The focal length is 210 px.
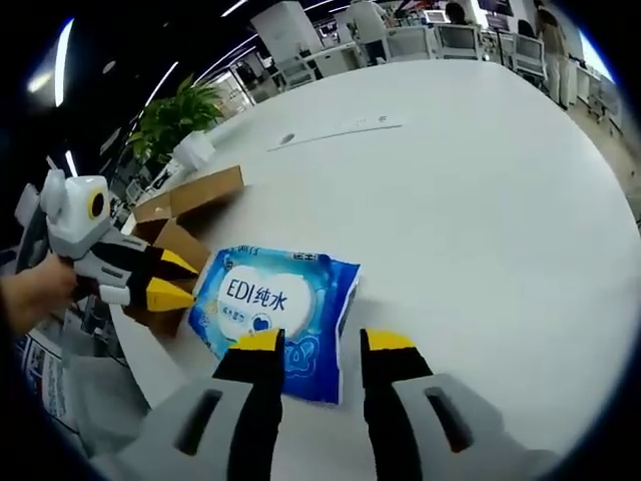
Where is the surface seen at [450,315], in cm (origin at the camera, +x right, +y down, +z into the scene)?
(10.0, 6.1, 13.4)

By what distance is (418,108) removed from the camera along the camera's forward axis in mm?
315

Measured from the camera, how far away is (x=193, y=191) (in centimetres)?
26.5

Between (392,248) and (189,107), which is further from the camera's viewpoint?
(189,107)

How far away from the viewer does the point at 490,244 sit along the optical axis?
14.6cm

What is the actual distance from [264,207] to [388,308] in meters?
0.229

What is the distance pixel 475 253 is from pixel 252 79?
6.426 m

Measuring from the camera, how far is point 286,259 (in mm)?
177

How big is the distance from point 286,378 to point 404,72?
76.9cm

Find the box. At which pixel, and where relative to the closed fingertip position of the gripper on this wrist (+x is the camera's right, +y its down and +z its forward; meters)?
(181, 241), offset (-0.214, -0.049, 0.131)

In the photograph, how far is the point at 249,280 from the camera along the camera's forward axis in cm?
18.5

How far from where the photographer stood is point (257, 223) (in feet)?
0.965

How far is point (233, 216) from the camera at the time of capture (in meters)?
0.336

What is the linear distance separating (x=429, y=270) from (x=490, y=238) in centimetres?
7.0

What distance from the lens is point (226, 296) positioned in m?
0.188

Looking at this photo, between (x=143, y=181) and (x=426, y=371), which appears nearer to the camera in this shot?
(x=426, y=371)

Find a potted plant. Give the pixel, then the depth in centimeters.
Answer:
(170, 114), 48.2 centimeters

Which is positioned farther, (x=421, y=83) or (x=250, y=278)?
(x=421, y=83)

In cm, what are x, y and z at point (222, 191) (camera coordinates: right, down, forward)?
(-16.4, -7.4, 31.8)
